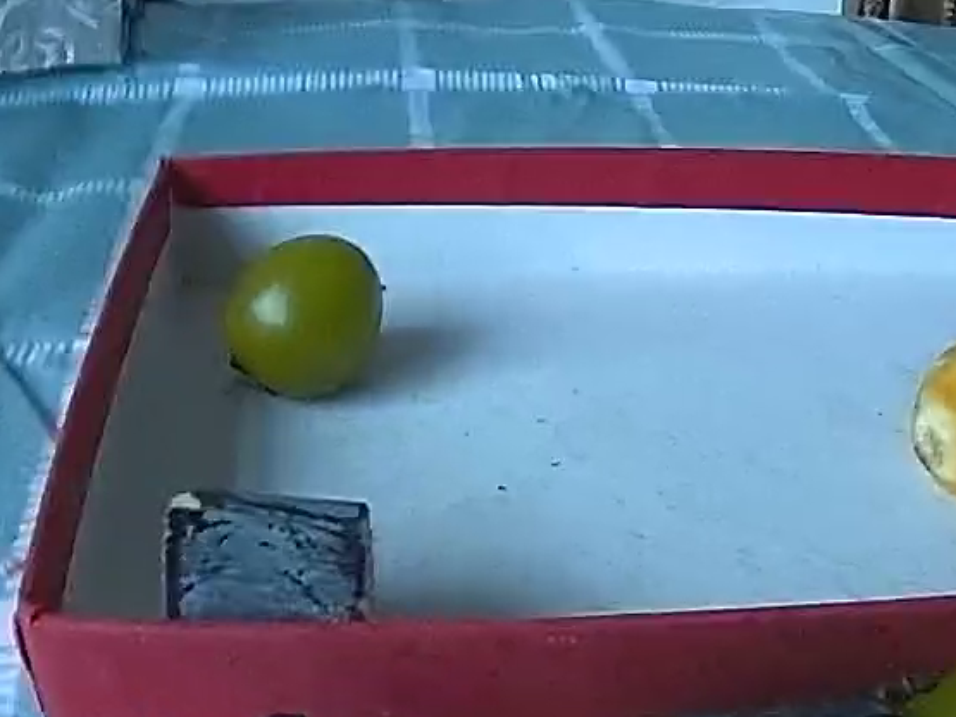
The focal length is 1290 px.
### Tell me how far into the scene the red tray sits, measured from the camera. Answer in a sentence.
Relative to the camera, the red tray sits at a depth of 17.7 centimeters.

### how wide the green fruit is? Answer in a sentence.
Measured across, the green fruit comes to 3.5 centimeters.

### I need to know which of the dark chunk and the green fruit is farther from the camera. Answer in a sentence.
Comparing the dark chunk with the green fruit, the object at greater depth is the green fruit.

